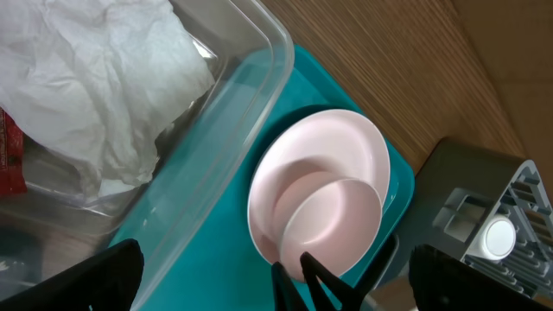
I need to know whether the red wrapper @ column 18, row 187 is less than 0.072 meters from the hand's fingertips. No
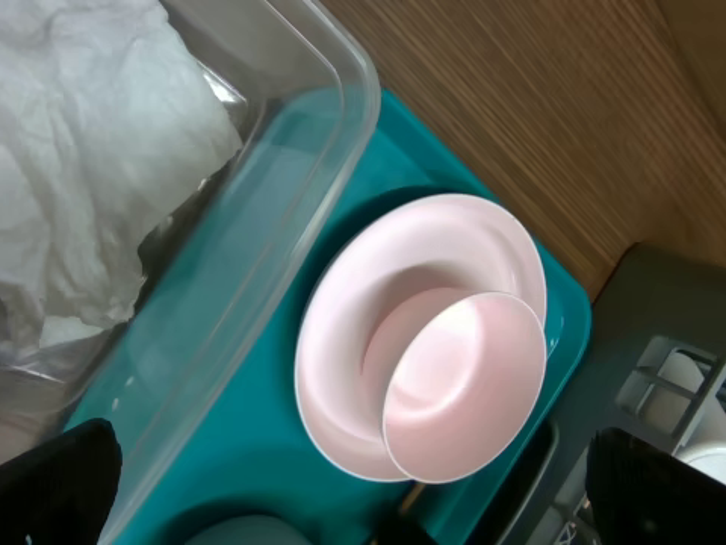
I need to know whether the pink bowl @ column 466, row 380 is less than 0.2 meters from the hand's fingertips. No
